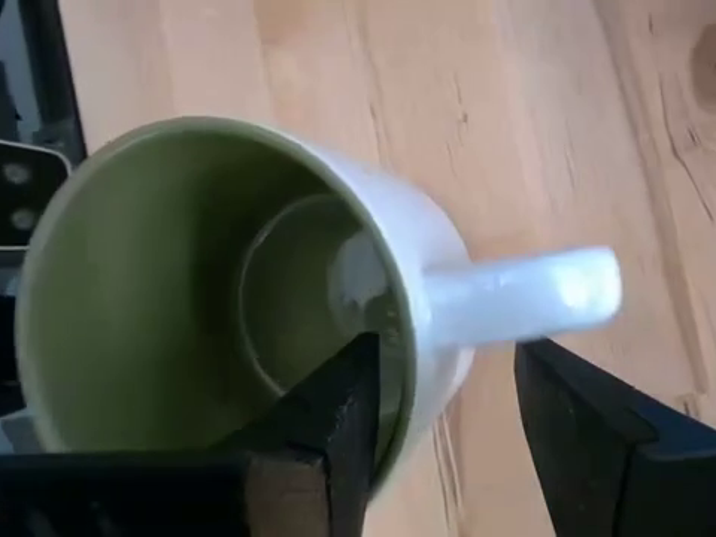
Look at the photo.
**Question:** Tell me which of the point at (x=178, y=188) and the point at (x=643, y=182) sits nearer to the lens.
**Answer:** Going with the point at (x=178, y=188).

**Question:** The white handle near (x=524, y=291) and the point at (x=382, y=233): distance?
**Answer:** Looks like 2.8 cm.

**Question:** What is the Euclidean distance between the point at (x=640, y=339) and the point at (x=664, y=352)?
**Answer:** It's about 0.8 cm.

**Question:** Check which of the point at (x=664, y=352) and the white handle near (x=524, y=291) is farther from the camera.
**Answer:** The point at (x=664, y=352) is further.

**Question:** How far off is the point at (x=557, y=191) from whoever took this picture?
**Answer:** It's about 15.9 cm away.

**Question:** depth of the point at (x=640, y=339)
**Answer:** I'd estimate 15.1 cm.

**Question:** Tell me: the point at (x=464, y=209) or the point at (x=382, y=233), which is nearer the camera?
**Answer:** The closer one is the point at (x=382, y=233).

